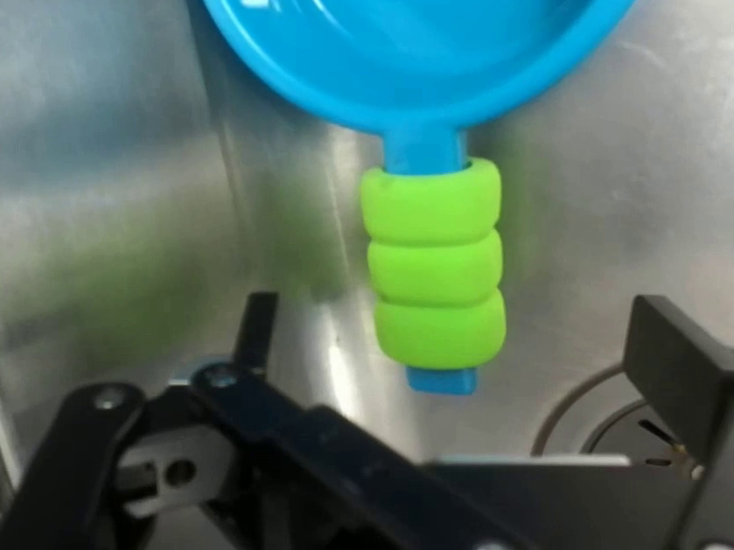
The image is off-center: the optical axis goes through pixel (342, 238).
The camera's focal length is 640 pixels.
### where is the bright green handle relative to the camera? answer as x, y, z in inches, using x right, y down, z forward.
(0.9, -0.2, 6.3)

